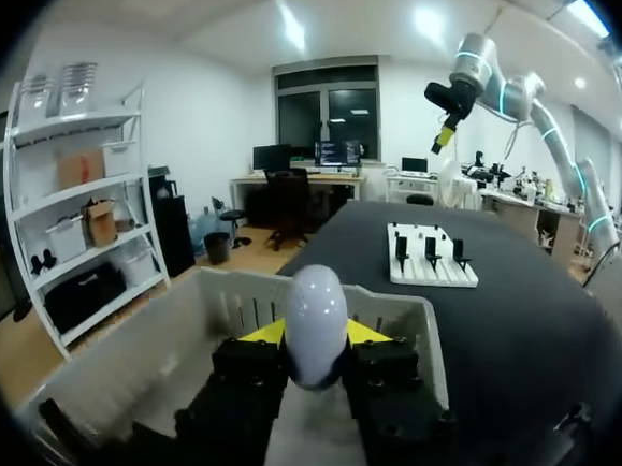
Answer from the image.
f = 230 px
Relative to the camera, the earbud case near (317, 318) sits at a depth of 82 mm.
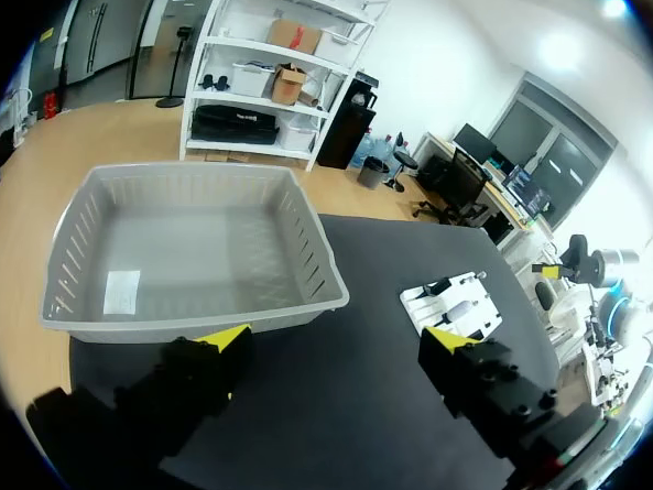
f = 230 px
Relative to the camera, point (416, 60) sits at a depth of 1714 mm.
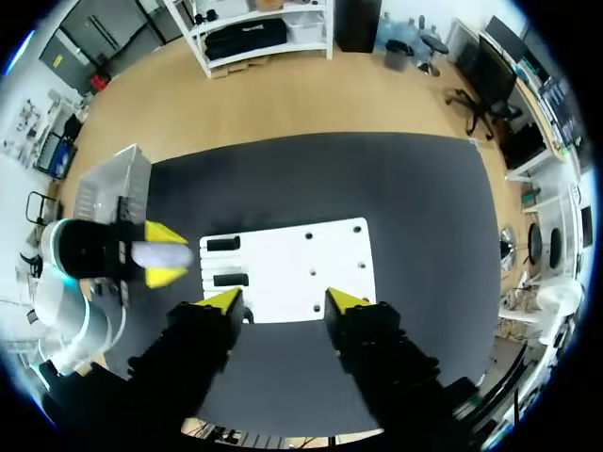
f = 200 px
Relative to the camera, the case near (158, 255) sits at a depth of 145 mm.
